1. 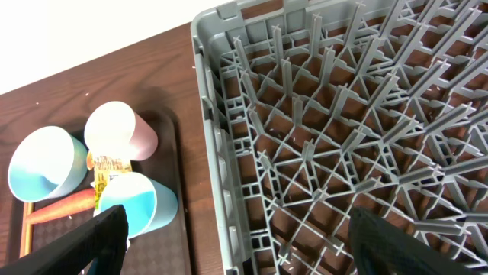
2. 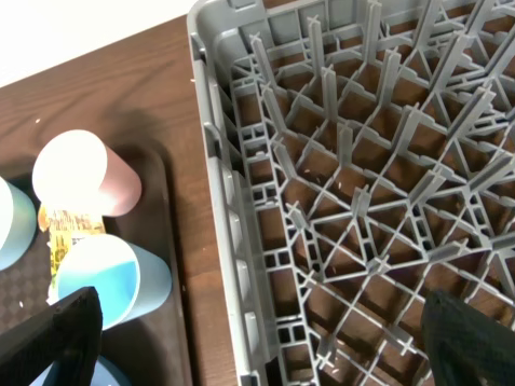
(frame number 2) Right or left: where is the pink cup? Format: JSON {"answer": "left"}
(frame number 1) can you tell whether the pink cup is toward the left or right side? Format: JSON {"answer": "left"}
